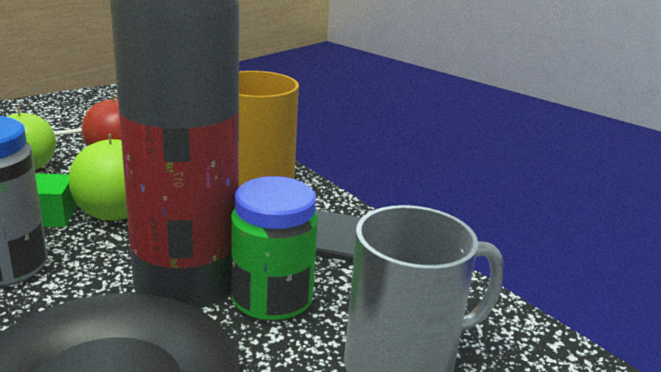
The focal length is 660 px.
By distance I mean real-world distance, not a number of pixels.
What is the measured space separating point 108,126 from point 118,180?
143 millimetres

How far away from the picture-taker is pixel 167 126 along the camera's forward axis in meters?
0.453

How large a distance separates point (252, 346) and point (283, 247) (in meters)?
0.078

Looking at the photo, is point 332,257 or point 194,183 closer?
point 194,183

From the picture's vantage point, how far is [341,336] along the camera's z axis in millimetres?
506

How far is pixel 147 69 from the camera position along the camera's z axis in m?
0.437

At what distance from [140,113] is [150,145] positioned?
24mm

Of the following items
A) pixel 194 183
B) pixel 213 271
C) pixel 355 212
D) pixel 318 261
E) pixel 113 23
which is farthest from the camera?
pixel 355 212

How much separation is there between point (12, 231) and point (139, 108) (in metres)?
0.160

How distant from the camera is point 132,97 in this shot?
0.451m

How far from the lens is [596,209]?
2.662 m

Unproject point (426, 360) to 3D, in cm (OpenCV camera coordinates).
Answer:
(6.3, 11.5, 43.3)

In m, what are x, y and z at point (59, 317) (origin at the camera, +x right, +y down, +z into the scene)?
(-0.201, 0.097, 0.485)

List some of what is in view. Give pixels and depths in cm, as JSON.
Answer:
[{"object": "jar", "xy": [274, 248], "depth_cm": 48.1}, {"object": "mug", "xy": [414, 297], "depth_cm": 40.9}]

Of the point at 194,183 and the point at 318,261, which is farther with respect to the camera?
the point at 318,261

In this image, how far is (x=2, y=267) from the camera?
0.521m

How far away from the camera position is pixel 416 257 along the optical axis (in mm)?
486

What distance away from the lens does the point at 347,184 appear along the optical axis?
2717 millimetres
